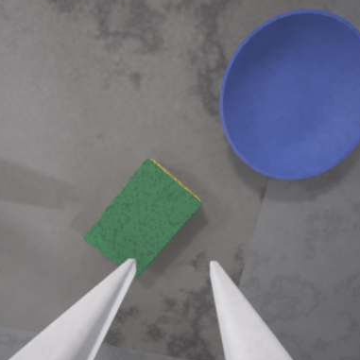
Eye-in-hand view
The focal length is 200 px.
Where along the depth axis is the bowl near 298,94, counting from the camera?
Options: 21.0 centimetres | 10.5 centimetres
21.0 centimetres
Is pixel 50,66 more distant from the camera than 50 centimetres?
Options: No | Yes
No
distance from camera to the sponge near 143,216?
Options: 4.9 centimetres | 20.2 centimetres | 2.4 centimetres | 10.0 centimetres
20.2 centimetres
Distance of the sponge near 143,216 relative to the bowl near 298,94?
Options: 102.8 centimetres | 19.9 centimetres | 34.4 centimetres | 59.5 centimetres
19.9 centimetres
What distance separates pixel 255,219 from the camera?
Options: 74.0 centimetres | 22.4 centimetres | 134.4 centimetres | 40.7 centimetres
22.4 centimetres
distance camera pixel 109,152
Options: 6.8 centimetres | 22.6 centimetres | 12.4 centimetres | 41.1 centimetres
22.6 centimetres
